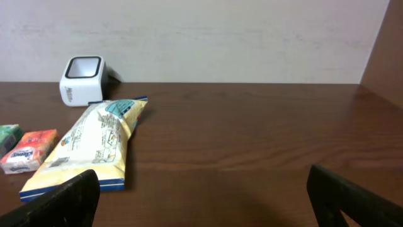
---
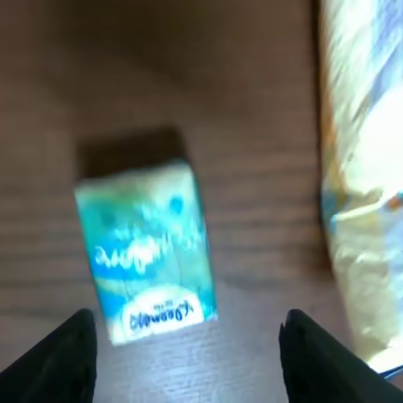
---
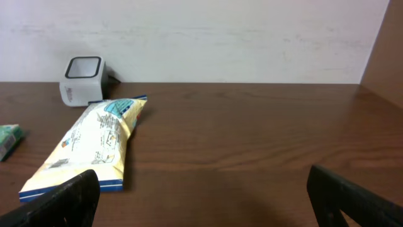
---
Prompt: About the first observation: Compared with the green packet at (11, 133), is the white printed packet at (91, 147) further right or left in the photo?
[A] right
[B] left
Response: [A] right

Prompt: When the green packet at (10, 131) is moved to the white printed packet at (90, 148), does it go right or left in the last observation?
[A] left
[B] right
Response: [B] right

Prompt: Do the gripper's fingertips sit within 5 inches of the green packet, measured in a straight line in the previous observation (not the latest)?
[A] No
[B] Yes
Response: [B] Yes

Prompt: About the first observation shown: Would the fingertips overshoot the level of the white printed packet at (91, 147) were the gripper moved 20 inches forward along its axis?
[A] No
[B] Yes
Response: [B] Yes

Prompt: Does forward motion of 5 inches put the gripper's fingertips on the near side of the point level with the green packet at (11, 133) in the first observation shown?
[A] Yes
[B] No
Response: [A] Yes

